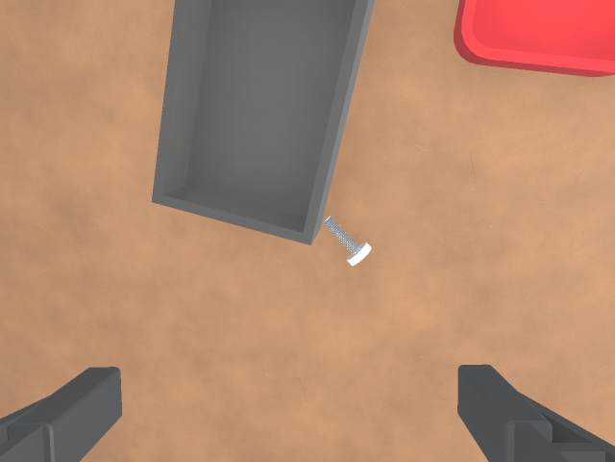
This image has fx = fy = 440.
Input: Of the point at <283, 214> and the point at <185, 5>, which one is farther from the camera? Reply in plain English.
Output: My answer is the point at <283, 214>.
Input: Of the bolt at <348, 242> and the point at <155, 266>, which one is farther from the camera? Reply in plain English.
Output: My answer is the point at <155, 266>.
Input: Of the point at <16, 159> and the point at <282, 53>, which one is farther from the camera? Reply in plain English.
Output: My answer is the point at <16, 159>.
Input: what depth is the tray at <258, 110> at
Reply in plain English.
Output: It's about 30.8 cm away.
